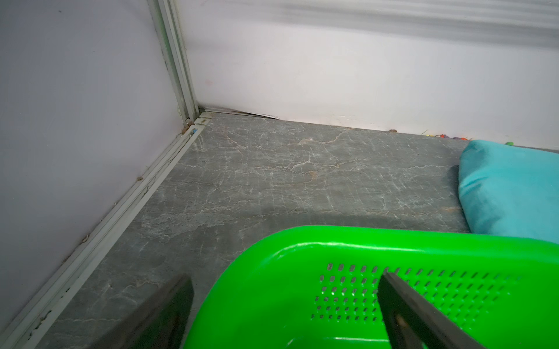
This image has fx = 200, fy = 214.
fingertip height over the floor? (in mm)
I'd estimate 106 mm.
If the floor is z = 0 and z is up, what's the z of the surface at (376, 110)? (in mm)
Its height is 28 mm.
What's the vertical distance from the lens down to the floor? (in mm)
The camera is at 207 mm.
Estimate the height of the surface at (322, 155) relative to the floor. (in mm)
Its height is 0 mm.
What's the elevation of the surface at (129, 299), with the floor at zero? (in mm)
It's 0 mm up.
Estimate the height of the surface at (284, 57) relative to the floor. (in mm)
Its height is 107 mm.
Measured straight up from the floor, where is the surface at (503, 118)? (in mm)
Its height is 35 mm.
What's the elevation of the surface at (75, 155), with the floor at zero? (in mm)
It's 46 mm up.
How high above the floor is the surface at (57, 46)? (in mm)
Its height is 147 mm.
